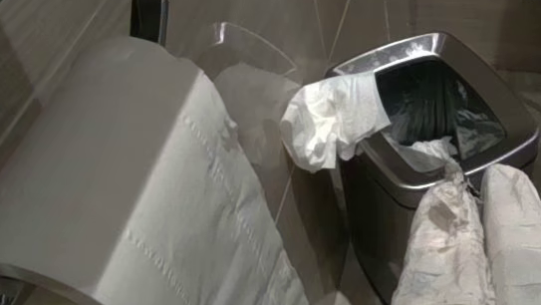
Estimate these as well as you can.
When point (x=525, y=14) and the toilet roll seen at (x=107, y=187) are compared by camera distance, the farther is point (x=525, y=14).
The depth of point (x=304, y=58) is 700 millimetres.
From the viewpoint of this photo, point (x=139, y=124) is 243 millimetres away.
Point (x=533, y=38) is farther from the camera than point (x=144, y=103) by 801 millimetres.
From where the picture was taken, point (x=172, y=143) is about 247 millimetres away.
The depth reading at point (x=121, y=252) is 220 millimetres.
